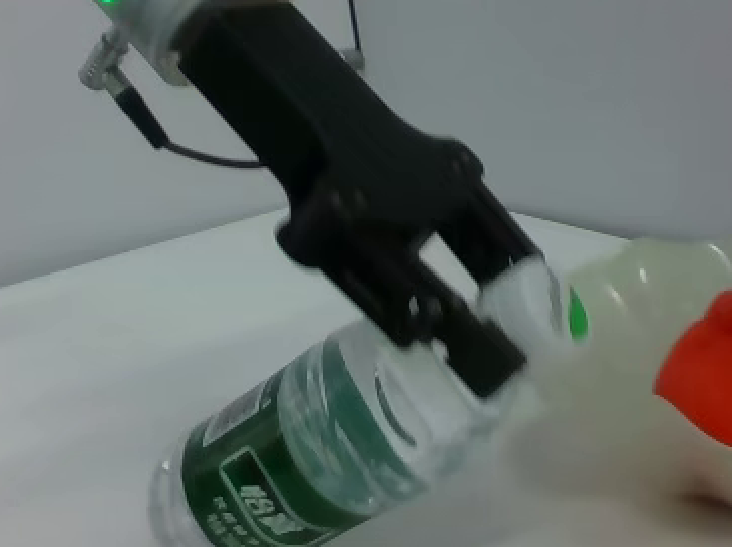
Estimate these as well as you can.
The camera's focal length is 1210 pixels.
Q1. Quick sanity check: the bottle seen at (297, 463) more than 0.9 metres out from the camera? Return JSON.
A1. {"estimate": false}

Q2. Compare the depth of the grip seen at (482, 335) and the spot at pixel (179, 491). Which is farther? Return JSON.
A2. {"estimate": "spot at pixel (179, 491)"}

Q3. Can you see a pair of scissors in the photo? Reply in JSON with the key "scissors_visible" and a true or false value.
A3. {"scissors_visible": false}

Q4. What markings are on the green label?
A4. The green label has white or pale characters printed on it, some of them inside an outlined box.

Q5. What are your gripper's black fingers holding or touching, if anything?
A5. The fingers are at the top end of a clear plastic bottle, around its whitish cap.

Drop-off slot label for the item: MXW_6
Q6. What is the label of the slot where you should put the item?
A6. You should put the item in the slot labelled MXW_6.

